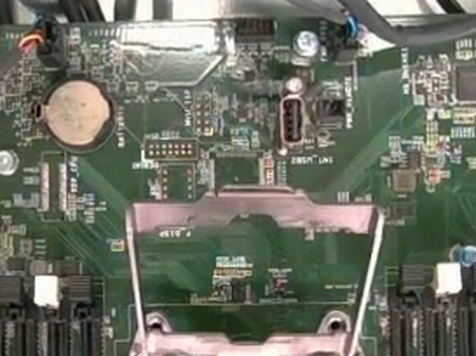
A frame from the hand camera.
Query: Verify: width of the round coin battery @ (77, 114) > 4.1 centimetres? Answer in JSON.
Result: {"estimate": false}
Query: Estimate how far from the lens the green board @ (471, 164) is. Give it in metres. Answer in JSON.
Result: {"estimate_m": 0.212}
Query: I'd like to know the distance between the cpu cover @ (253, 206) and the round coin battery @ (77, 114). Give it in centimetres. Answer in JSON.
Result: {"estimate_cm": 6.1}
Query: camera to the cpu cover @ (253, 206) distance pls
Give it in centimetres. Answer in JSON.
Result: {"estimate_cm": 21.2}
